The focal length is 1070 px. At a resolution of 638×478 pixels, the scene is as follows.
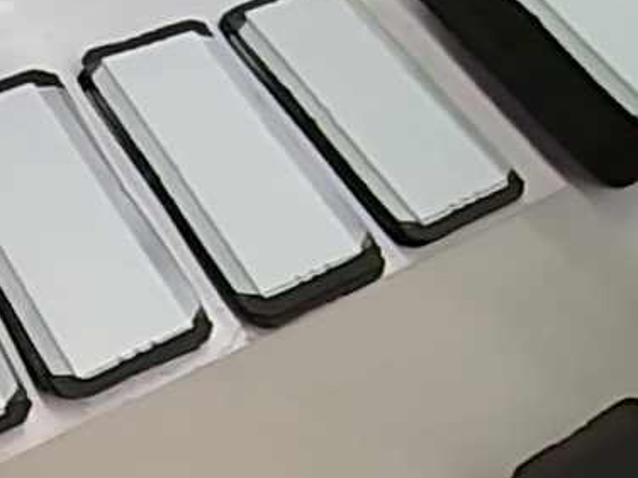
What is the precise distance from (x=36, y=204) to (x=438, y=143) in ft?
0.729

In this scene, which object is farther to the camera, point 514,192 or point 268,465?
point 514,192

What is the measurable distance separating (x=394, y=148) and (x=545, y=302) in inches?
5.34

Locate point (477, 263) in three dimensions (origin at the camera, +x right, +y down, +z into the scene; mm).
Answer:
(70, 11, 485)

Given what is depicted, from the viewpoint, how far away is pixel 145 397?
418 mm

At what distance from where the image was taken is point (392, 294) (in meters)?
0.466

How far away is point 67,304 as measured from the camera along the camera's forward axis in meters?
0.426

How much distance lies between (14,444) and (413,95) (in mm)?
284

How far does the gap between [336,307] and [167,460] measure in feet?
0.330

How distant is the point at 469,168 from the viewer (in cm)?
57.0

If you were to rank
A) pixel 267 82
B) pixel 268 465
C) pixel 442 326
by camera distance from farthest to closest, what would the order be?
pixel 267 82 > pixel 442 326 > pixel 268 465

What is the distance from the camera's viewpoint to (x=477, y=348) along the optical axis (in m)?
0.462

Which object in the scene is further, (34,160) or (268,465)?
(34,160)

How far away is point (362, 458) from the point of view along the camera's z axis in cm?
42.2

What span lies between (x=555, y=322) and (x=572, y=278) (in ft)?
0.085

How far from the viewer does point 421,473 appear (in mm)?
421

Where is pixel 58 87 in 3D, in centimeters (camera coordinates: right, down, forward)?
(-12.1, -7.1, 49.0)

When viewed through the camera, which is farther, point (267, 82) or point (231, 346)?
point (267, 82)

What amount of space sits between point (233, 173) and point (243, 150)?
0.014m

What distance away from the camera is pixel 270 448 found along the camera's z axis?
0.417 metres

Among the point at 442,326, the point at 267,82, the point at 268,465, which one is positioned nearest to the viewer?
the point at 268,465

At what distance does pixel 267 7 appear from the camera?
0.550m

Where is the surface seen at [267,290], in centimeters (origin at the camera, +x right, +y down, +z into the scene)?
(-2.2, 2.2, 44.8)
